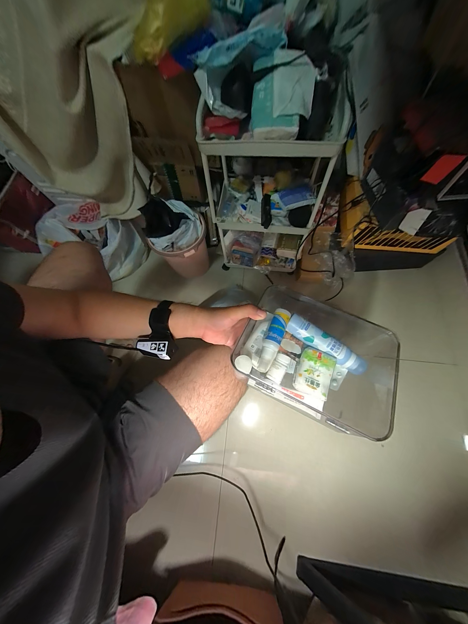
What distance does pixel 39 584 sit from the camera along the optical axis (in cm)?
13.0

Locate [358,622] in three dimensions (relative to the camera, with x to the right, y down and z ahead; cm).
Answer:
(26.7, 66.7, 43.0)

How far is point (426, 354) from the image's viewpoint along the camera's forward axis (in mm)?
751

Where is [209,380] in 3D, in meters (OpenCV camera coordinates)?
(-0.054, 0.149, 0.437)

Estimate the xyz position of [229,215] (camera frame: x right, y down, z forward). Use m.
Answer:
(-0.015, -0.311, 0.645)

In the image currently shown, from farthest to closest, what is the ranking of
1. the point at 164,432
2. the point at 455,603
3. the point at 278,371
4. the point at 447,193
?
the point at 455,603 > the point at 447,193 > the point at 164,432 > the point at 278,371

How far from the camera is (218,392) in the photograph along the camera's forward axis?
437 mm

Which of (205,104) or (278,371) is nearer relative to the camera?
(278,371)

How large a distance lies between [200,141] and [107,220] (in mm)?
551

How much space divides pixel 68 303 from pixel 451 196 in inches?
33.24

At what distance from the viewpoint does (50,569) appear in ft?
0.454

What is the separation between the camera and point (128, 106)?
51.2cm

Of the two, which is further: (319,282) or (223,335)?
(319,282)

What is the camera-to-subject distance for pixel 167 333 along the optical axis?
1.186 ft

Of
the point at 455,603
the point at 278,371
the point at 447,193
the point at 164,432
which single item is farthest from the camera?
the point at 455,603

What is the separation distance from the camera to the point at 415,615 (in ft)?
1.649

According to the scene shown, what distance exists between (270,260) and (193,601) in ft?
3.162

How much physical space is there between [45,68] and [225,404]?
33.45 inches

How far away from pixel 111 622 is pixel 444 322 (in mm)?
1026

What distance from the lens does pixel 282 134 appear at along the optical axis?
0.384m

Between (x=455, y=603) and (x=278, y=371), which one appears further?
(x=455, y=603)

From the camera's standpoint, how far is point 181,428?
394 millimetres

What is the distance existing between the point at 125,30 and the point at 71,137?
0.331 meters
